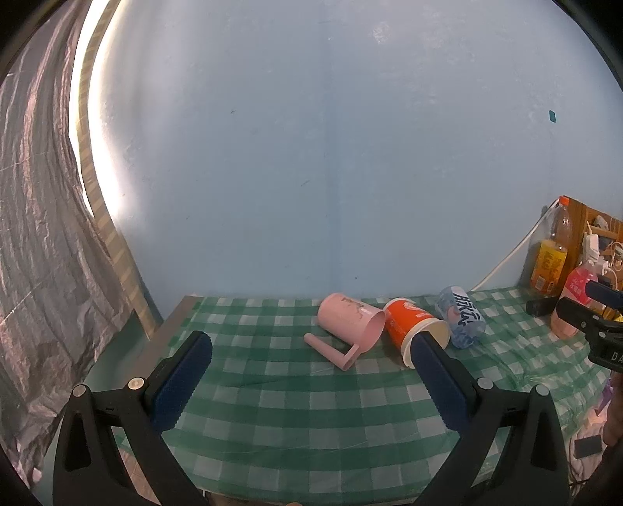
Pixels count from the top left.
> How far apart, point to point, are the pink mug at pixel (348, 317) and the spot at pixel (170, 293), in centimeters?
Straight-line distance, the pink mug at pixel (348, 317) to the spot at pixel (170, 293): 45.9 cm.
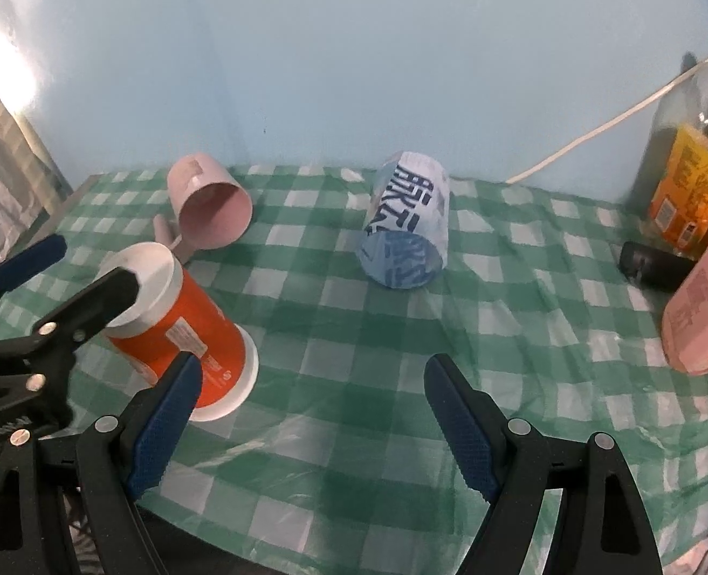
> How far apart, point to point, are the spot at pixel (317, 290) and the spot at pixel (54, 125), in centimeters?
Straight-line distance, the spot at pixel (317, 290) to the spot at pixel (54, 125): 62.7 cm.
